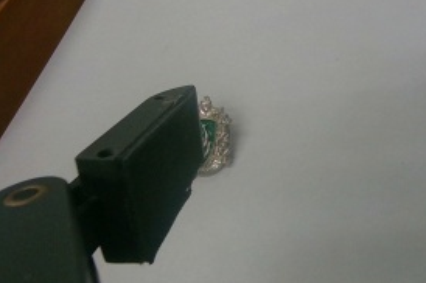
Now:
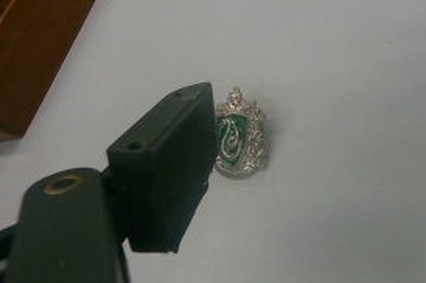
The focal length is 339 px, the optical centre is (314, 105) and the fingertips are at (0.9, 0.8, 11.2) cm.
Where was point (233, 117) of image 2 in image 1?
[204, 121]
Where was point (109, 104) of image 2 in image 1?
[83, 116]
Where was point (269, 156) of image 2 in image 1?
[235, 154]
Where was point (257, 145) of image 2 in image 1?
[223, 145]
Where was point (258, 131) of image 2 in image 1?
[225, 133]
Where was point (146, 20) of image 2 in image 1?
[123, 41]
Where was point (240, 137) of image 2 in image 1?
[209, 139]
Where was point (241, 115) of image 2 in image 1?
[211, 120]
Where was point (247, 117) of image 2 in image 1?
[216, 121]
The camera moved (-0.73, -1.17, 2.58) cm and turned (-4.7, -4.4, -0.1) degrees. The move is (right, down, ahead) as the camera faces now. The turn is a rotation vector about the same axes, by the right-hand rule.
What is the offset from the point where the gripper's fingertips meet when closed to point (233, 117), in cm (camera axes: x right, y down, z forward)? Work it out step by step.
Same point in image 1: (204, 121)
Lens distortion: small
With the camera's turn undone = (204, 121) rotated by (4.7, 4.4, 0.1) degrees = (232, 93)
Parallax in y = 93 - 117 = -24 px
Pixels from centre = 93 - 105 = -12 px
Depth = (focal length · move down - pixels from centre · move ahead) / parallax = (339 · (-1.17) - (-12) · 2.58) / (-24) = (-396.63 - (-30.96)) / (-24) = -365.67 / (-24) = 15.2 cm
Right of the camera = (x - centre x) · depth / focal length = (233 - 314) · 15.2 / 339 = -3.6 cm
Down from the camera = (y - centre y) · depth / focal length = (117 - 105) · 15.2 / 339 = 0.5 cm
From the fingertips = (right, down, depth) - fingertips = (-3.6, 0.5, 15.2) - (0.9, 0.8, 11.2) = (-4.5, -0.3, 4.0) cm
Between the fingers? no
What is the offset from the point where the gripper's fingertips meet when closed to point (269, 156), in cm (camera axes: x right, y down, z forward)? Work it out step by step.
Same point in image 1: (235, 154)
Lens distortion: small
With the camera's turn undone = (235, 154) rotated by (4.7, 4.4, 0.1) degrees = (263, 125)
Parallax in y = 125 - 156 = -31 px
Pixels from centre = 125 - 105 = 20 px
Depth = (focal length · move down - pixels from centre · move ahead) / parallax = (339 · (-1.17) - 20 · 2.58) / (-31) = (-396.63 - 51.6) / (-31) = -448.23 / (-31) = 14.5 cm
Right of the camera = (x - centre x) · depth / focal length = (269 - 314) · 14.5 / 339 = -1.9 cm
Down from the camera = (y - centre y) · depth / focal length = (156 - 105) · 14.5 / 339 = 2.2 cm
From the fingertips = (right, down, depth) - fingertips = (-1.9, 2.2, 14.5) - (0.9, 0.8, 11.2) = (-2.8, 1.4, 3.3) cm
Between the fingers? no
